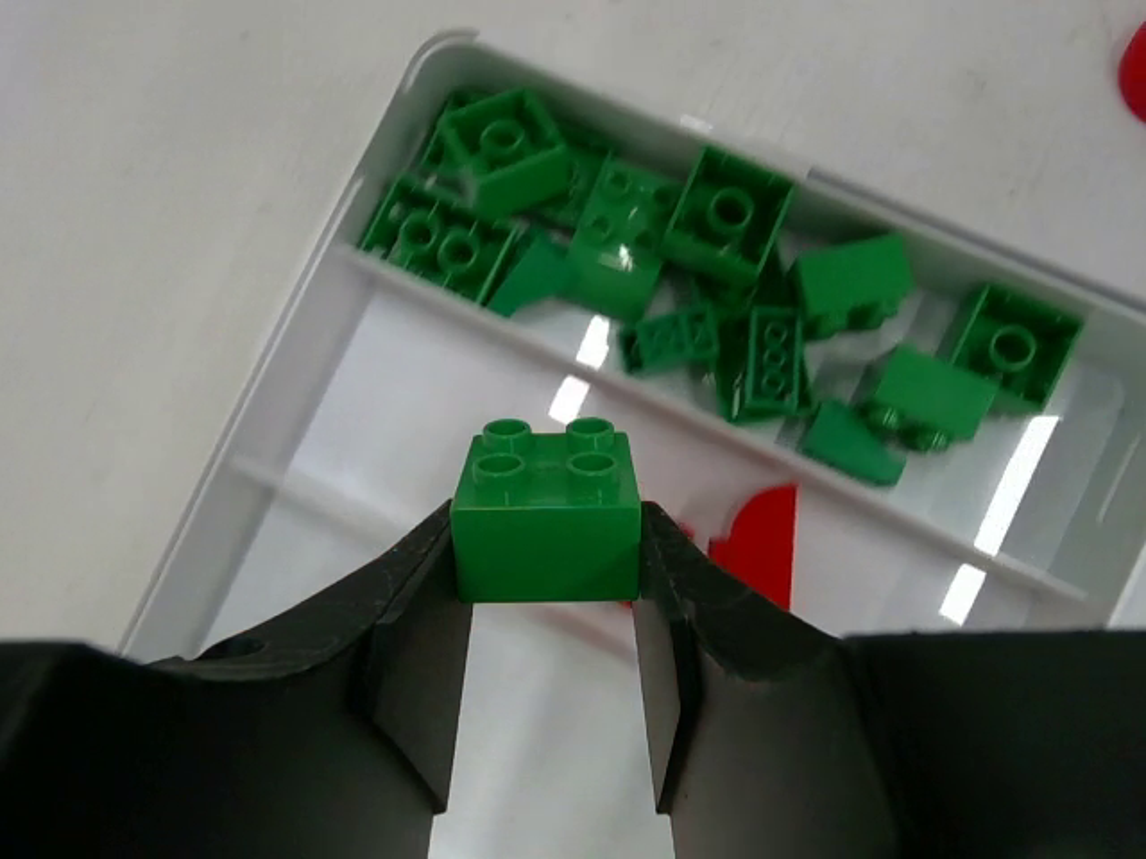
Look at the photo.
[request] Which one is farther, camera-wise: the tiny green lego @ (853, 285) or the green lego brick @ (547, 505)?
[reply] the tiny green lego
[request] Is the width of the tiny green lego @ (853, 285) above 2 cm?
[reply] yes
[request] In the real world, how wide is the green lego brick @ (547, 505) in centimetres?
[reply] about 3.1 cm
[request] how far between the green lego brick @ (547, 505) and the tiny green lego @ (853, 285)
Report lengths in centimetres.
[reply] about 14.5 cm
